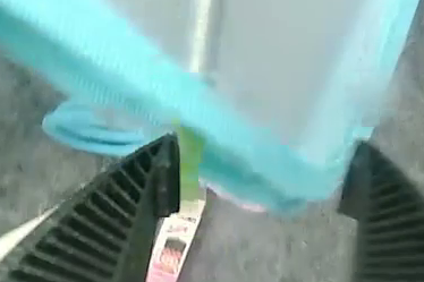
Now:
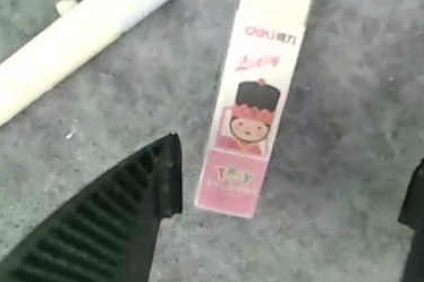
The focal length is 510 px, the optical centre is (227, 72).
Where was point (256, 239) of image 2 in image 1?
out of view
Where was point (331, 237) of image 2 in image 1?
out of view
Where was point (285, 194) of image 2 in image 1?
out of view
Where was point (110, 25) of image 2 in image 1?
hidden
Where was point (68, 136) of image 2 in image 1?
hidden
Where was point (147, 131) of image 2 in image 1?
hidden
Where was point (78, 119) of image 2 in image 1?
hidden
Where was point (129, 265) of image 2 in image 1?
on the gripper
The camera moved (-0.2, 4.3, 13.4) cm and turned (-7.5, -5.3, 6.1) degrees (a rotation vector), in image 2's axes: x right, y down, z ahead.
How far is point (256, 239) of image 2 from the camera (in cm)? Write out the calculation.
Match in image 1: out of view, so can't triangulate
Depth ≈ 14.8 cm
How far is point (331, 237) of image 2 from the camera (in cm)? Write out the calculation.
Match in image 1: out of view, so can't triangulate
Depth ≈ 14.7 cm
